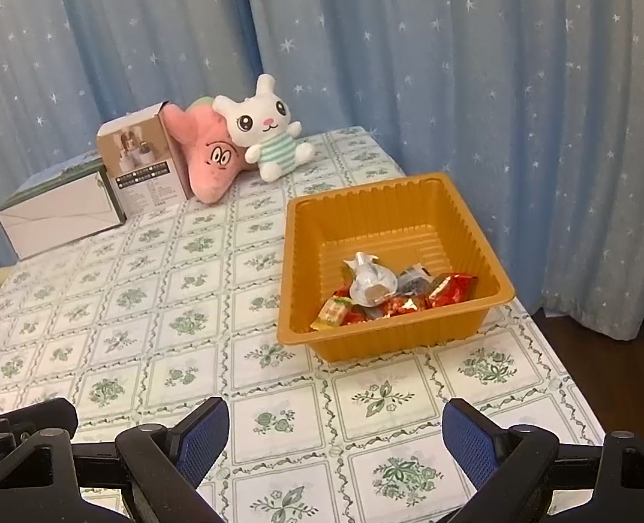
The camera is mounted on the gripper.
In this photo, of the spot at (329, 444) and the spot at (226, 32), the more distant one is the spot at (226, 32).
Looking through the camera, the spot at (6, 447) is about 12 cm away.
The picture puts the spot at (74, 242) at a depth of 83 cm.
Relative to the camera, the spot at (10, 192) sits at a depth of 124 cm.
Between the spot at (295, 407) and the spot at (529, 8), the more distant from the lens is the spot at (529, 8).
